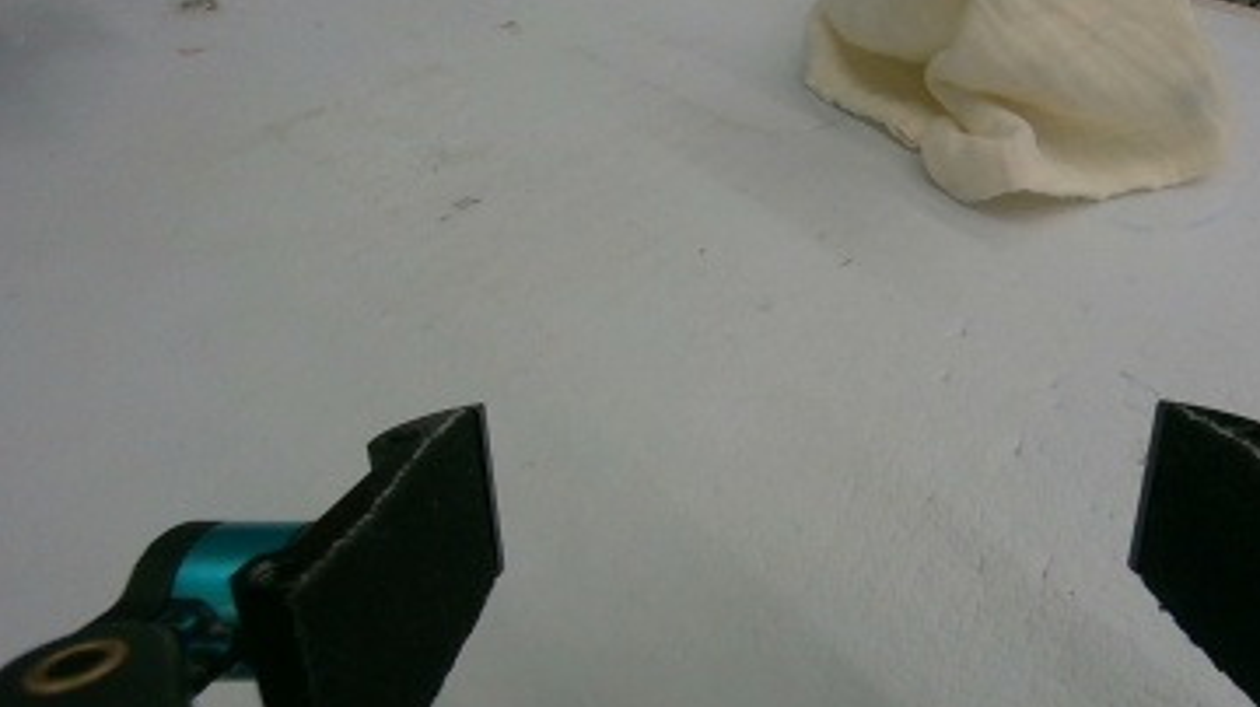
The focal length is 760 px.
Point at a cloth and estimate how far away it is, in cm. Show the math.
Location: (1051, 96)
Endpoints: (827, 98), (1219, 98)
Apparent size = 1219 - 827 = 392 px
Physical size: about 13.2 cm
Distance = focal length * physical size / apparent size = 760 * 13.2 / 392 = 25.6 cm
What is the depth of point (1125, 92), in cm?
24.0
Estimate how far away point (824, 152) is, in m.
0.27
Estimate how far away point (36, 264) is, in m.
0.23
